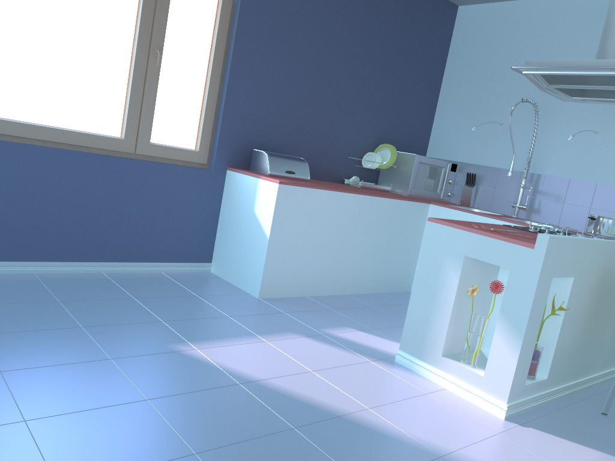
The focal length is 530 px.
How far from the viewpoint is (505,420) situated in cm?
225

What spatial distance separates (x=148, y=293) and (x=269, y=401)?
1303mm

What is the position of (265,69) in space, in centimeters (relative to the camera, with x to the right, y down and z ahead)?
(-29, -112, 369)

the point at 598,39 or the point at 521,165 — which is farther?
the point at 521,165

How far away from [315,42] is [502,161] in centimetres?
185

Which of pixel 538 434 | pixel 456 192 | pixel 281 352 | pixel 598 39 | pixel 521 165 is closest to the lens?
pixel 538 434

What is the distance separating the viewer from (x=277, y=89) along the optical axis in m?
3.79

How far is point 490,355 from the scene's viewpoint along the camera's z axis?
233cm

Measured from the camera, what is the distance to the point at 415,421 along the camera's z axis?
209 cm

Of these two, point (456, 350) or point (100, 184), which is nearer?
point (456, 350)

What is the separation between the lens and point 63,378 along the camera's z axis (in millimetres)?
1905

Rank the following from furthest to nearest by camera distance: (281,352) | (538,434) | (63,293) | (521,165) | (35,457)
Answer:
(521,165) > (63,293) > (281,352) > (538,434) > (35,457)

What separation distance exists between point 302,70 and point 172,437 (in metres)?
2.91

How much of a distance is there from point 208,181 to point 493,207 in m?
2.40

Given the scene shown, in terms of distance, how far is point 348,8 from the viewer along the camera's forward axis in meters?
4.03

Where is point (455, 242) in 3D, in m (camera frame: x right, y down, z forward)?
(0.69, 0.05, 2.49)

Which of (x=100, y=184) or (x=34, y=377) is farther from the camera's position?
(x=100, y=184)

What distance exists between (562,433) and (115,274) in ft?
8.36

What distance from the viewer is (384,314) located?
352 cm

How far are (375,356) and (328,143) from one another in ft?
6.63

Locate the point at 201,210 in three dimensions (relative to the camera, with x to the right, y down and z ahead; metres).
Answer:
(-0.72, -0.14, 3.62)

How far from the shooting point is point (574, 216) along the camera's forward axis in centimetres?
398

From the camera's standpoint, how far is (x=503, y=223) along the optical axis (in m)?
3.77
